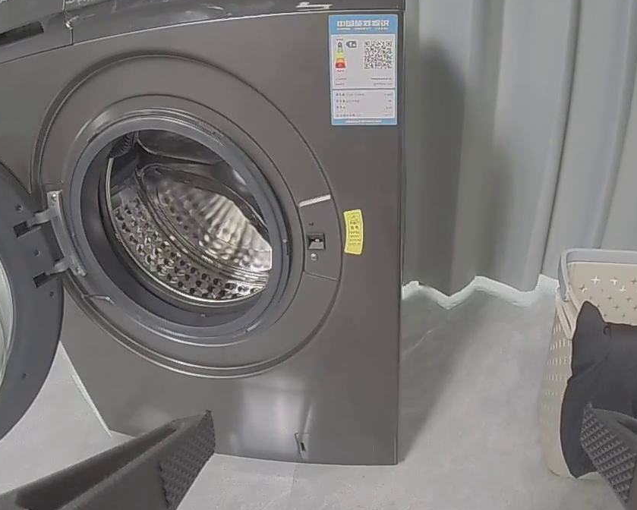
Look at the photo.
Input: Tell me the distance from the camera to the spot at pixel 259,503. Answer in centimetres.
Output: 64.4
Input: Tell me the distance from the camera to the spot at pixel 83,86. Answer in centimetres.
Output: 43.2
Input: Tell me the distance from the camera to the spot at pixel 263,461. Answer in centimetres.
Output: 71.7
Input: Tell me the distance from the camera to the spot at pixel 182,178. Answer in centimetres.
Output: 79.6
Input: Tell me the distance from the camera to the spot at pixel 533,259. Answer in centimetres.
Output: 103.0
